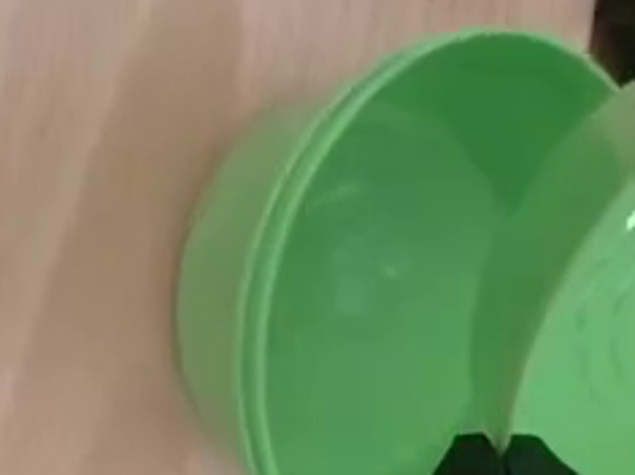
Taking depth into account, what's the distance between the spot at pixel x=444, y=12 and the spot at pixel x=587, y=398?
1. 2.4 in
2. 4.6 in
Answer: 2
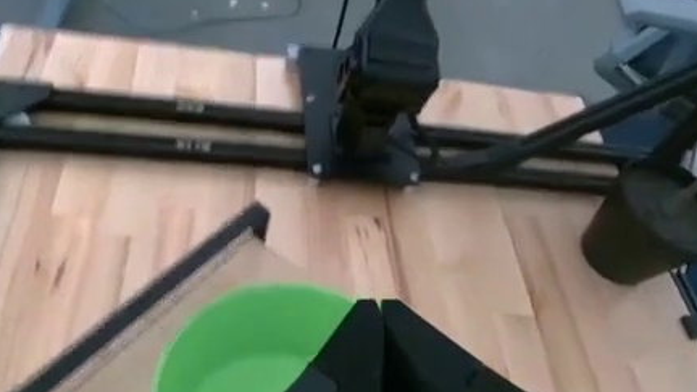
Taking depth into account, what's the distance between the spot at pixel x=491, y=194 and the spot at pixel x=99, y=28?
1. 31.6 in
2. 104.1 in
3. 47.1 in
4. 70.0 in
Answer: 4
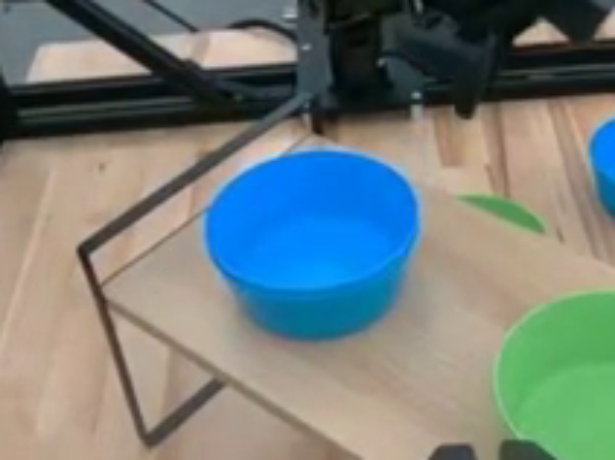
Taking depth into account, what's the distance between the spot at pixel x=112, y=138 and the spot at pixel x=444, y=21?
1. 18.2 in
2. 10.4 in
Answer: 1
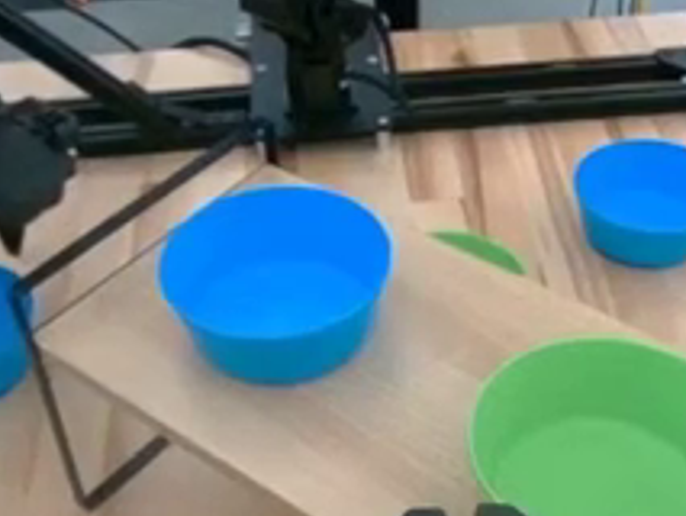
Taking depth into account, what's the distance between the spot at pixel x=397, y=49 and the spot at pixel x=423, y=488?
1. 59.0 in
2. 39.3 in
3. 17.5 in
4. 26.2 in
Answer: 4
